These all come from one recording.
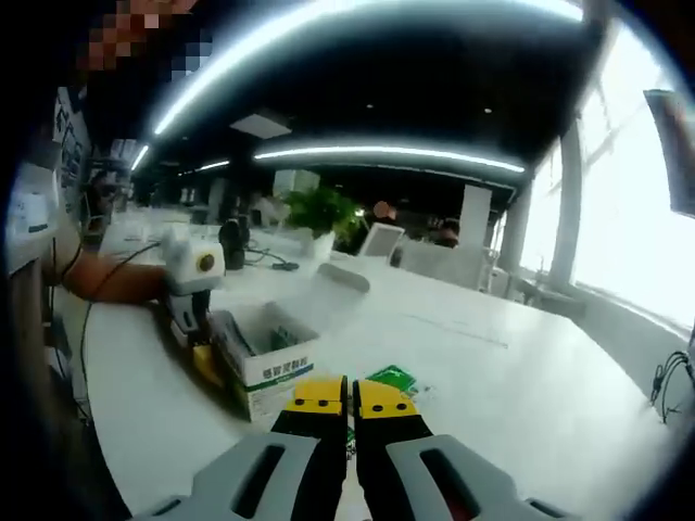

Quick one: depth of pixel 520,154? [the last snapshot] 106.5 inches.
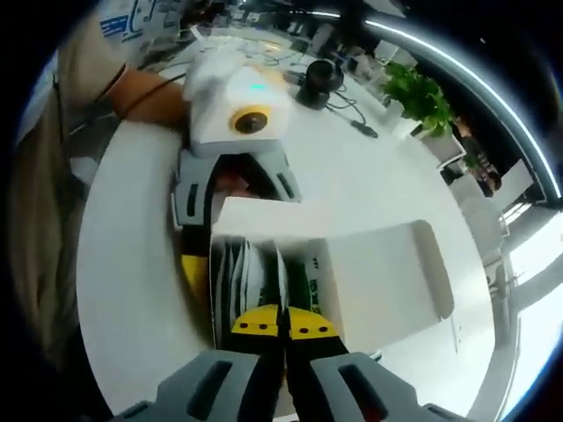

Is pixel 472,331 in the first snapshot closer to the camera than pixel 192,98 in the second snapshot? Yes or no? No.
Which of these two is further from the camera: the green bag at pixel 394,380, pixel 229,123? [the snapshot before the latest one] Pixel 229,123.
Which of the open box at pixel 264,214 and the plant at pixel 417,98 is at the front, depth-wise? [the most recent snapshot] The open box.
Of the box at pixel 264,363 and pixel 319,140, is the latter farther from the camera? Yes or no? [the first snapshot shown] Yes.
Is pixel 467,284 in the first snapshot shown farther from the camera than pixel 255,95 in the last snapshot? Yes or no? Yes.
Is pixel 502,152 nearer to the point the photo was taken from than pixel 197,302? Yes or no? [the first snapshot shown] No.
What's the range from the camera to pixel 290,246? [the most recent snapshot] 4.9 inches.
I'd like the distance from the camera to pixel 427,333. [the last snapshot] 8.1 inches.
